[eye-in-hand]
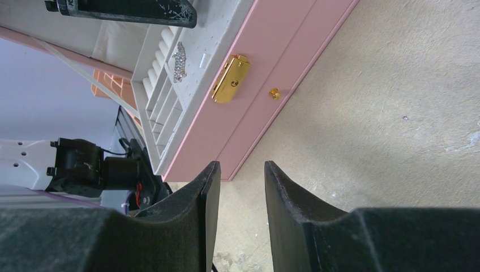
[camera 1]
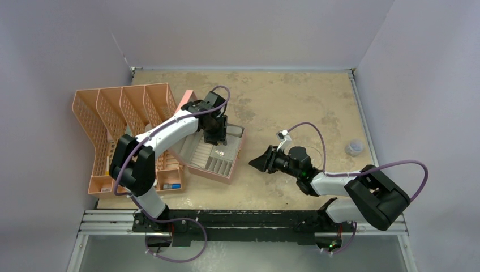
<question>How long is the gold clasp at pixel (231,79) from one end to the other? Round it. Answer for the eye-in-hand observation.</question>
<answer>Approx. 0.04 m</answer>
